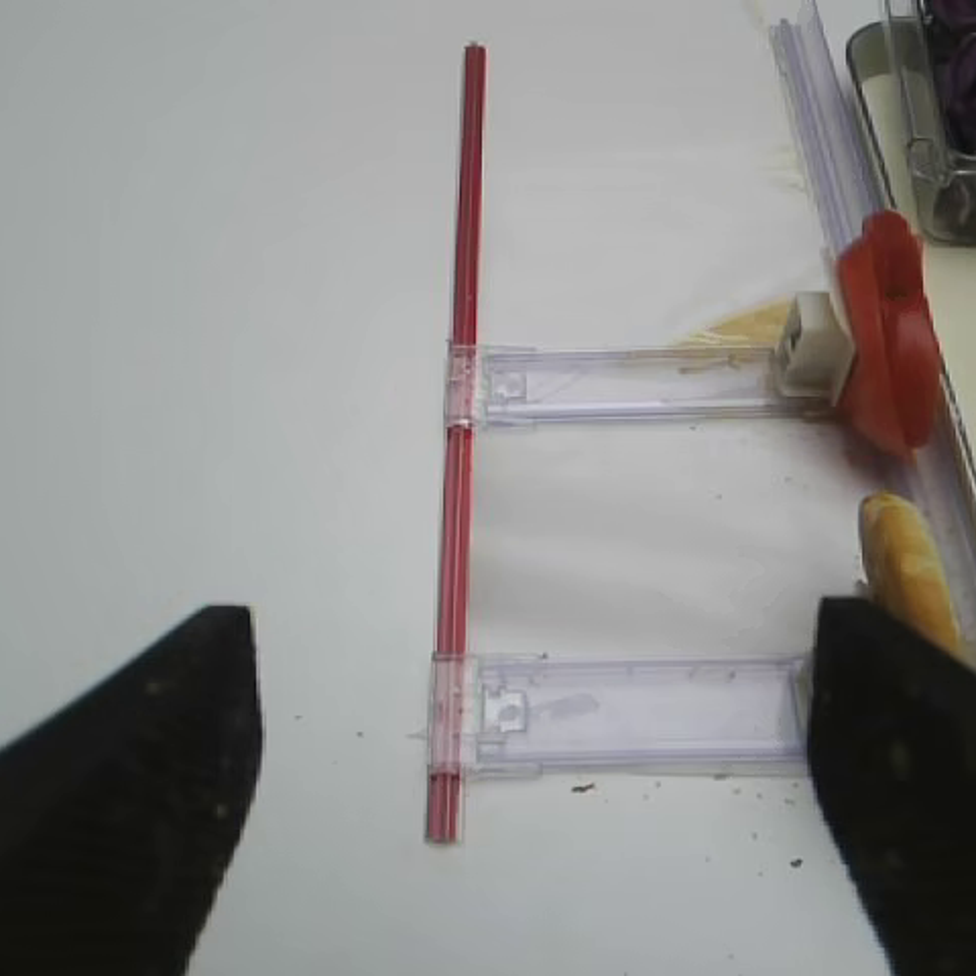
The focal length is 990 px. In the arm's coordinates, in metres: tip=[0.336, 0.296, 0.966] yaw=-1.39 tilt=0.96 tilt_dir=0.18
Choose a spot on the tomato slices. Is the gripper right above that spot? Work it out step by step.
Tomato slices: at (887, 336)
Spot straight below the gripper: (525, 932)
Gap right in the picture ≈ 0.125 m
Gap up in the picture ≈ 0.175 m
Picture right, in the arm's axes = (cos(yaw), sin(yaw)) = (cos(-1.39), sin(-1.39)) = (0.180, -0.984)
Picture up, in the arm's axes = (-sin(yaw), cos(yaw)) = (0.984, 0.180)
Move = gap right × picture right + gap up × picture up = 0.125 × (0.180, -0.984) + 0.175 × (0.984, 0.180) = (0.195, -0.091) m
New position = tip + move = (0.336, 0.296) + (0.195, -0.091) = (0.531, 0.205) m
Length of the move = √(0.195² + (-0.091)²) = 0.215 m
Lined up (within 0.02 m)? 0.215 ≥ 0.02, so no
